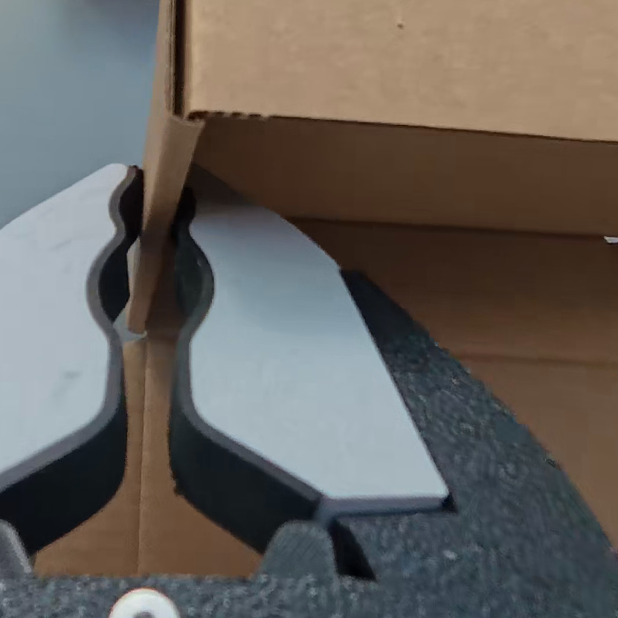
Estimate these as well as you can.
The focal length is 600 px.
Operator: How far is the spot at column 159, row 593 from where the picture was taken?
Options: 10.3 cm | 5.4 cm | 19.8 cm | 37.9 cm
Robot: 5.4 cm
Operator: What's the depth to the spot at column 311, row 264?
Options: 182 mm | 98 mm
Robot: 98 mm
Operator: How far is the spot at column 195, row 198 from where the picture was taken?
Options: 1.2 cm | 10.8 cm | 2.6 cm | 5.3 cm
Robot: 10.8 cm
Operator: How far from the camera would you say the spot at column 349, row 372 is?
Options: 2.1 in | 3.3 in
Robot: 3.3 in
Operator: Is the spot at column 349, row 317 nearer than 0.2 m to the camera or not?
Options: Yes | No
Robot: Yes
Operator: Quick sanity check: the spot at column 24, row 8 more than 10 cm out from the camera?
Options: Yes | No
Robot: Yes
